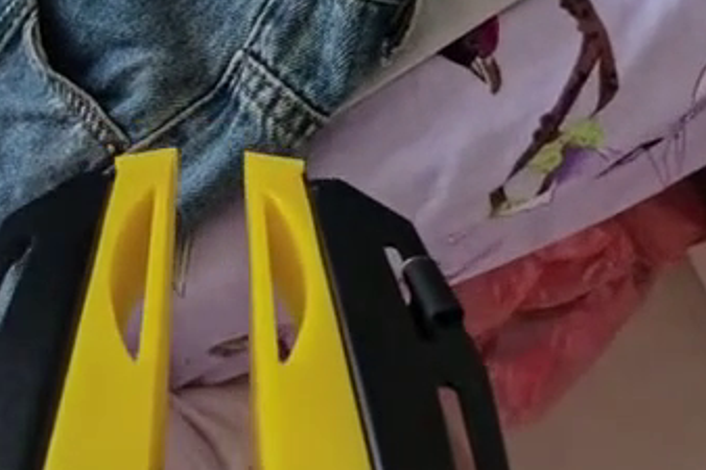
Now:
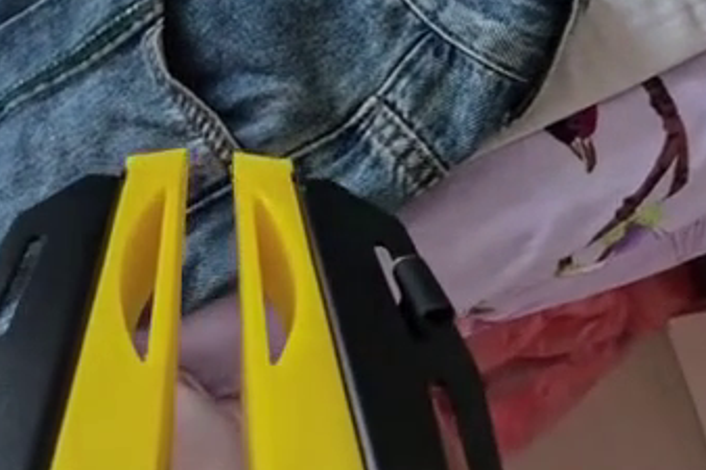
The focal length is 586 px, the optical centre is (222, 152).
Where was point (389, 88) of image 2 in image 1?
[254, 38]
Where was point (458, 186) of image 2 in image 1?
[345, 133]
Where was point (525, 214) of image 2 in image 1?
[424, 151]
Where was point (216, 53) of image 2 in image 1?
[87, 35]
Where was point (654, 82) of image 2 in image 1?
out of view
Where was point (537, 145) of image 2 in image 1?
[432, 72]
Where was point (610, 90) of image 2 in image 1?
out of view
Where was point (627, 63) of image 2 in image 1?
out of view
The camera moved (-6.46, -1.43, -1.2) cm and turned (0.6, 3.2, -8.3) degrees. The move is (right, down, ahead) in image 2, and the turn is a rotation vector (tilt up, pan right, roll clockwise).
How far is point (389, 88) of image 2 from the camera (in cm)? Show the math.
In image 1: (254, 38)
Lens distortion: small
Without the rotation = (254, 38) rotated by (-0.6, -3.2, 8.3) degrees = (237, 48)
Shift in x = 237 - 389 = -152 px
Pixels from centre = 237 - 222 = 15 px
Depth = (focal length * move right - pixels from centre * move ahead) / shift = (586 * (-6.46) - 15 * (-1.2)) / (-152) = (-3785.56 - (-18)) / (-152) = -3767.56 / (-152) = 24.8 cm
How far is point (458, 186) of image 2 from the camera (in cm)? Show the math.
In image 1: (345, 133)
Lens distortion: too large to triangulate
Depth by eye ≈ 24.1 cm
